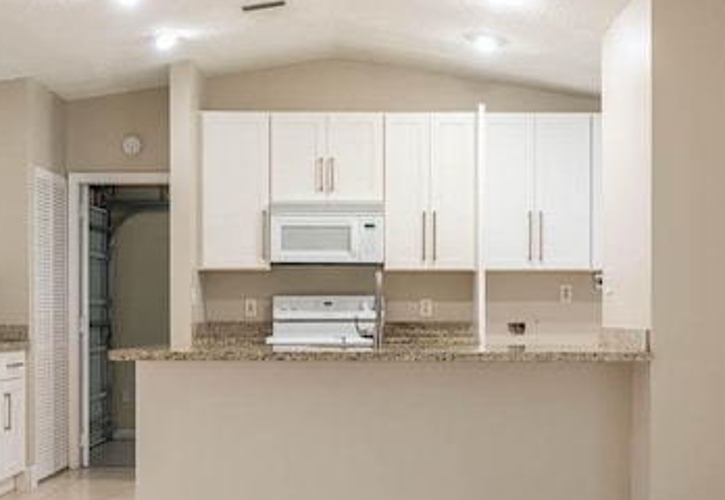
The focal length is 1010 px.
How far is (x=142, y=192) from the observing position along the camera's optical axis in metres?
8.63

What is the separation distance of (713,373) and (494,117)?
275 centimetres

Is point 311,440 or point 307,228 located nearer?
point 311,440

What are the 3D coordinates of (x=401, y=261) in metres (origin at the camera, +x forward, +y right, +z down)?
(6.59, 0.25, 0.08)

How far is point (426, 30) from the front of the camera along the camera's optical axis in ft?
19.7

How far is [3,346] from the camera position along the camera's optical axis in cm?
584

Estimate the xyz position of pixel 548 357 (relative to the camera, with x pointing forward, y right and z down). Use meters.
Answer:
(4.30, 0.80, 0.46)

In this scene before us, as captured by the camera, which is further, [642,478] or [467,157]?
[467,157]

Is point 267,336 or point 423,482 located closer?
point 423,482

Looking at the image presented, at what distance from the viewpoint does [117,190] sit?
858 centimetres

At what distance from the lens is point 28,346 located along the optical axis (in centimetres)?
620

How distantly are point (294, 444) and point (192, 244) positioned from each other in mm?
2131

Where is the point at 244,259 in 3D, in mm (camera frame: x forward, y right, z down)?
(6542, -760, 63)

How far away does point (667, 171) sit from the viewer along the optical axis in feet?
14.5

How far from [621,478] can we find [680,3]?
2.14 meters

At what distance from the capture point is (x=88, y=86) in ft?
22.0

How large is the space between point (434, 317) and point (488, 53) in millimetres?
1784

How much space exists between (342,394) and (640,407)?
1.35 m

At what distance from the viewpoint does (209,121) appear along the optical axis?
6.60 metres

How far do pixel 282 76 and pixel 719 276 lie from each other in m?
3.54

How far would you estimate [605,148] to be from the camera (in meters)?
5.22
